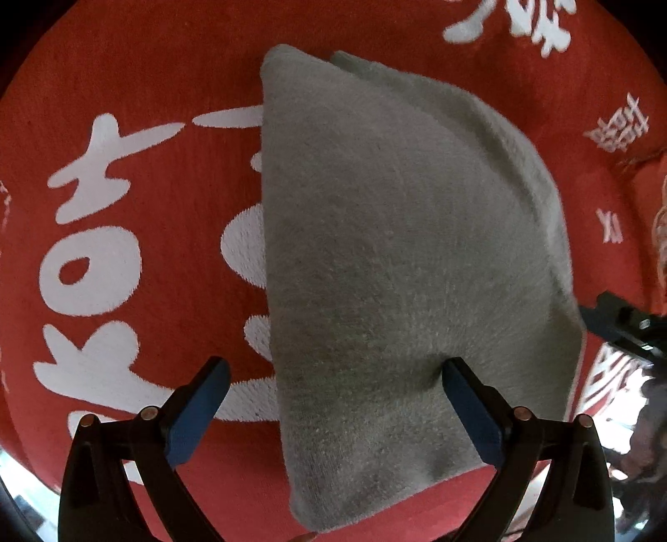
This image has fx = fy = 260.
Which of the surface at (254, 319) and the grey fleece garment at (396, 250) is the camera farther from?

surface at (254, 319)

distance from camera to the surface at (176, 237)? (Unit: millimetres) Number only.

132

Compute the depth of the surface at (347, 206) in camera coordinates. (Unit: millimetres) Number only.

109

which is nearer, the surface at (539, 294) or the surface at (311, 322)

surface at (311, 322)

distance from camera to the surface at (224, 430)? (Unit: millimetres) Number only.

127

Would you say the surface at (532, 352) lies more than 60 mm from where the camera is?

yes

